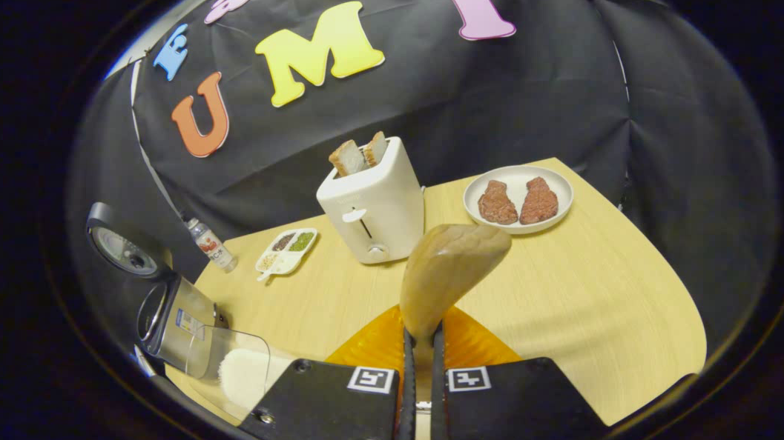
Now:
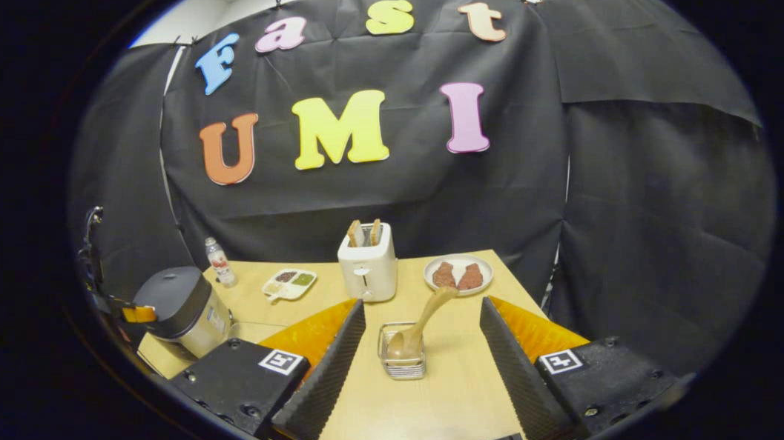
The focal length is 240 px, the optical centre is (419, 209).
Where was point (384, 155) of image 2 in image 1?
[378, 59]
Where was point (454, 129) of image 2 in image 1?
[463, 16]
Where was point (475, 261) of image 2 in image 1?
[539, 174]
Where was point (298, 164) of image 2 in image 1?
[275, 101]
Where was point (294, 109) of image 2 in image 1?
[257, 49]
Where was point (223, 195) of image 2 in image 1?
[210, 167]
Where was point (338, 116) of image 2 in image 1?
[309, 37]
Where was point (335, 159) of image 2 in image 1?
[317, 81]
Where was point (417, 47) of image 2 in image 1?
out of view
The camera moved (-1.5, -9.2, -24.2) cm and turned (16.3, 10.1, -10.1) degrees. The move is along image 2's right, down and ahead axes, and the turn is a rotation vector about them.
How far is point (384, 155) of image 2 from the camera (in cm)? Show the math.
Same point in image 1: (378, 59)
Lens distortion: too large to triangulate
Depth by eye ≈ 85.3 cm
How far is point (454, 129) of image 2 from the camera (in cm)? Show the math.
Same point in image 1: (463, 16)
Lens distortion: too large to triangulate
Depth by eye ≈ 84.1 cm
